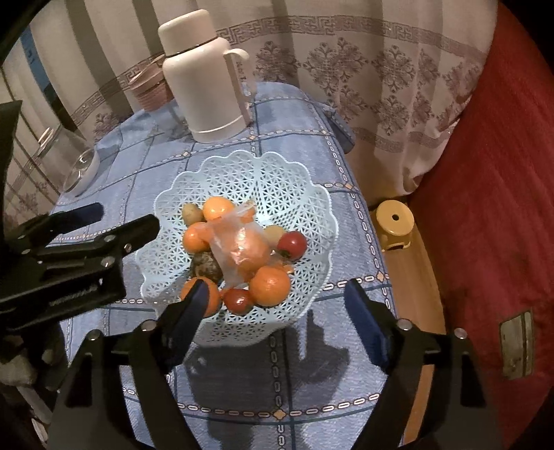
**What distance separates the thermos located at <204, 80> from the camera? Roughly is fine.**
about 0.26 meters

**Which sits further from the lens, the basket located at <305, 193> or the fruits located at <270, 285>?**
the basket

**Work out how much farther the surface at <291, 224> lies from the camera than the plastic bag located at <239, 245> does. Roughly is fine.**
about 0.05 meters

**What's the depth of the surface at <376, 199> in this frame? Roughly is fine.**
about 0.92 meters

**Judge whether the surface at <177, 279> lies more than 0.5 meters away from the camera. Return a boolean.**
false

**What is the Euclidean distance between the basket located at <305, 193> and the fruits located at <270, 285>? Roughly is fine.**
about 0.11 meters

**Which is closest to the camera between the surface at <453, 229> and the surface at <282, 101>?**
the surface at <282, 101>

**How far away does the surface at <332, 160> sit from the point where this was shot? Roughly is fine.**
about 0.30 meters

